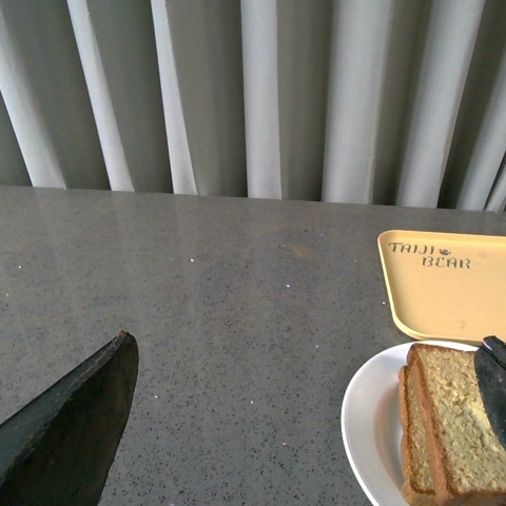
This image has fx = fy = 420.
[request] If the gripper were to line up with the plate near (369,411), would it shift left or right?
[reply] right
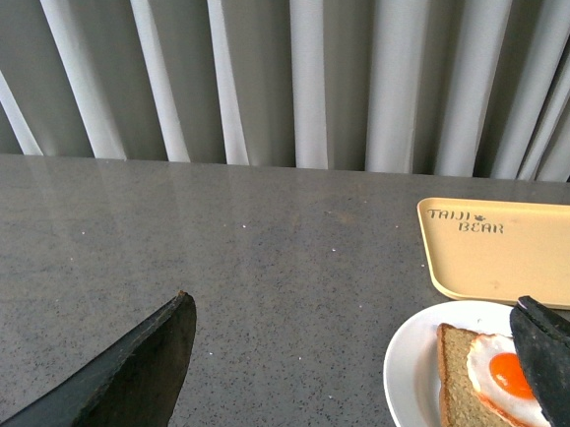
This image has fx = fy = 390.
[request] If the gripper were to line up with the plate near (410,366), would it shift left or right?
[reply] right
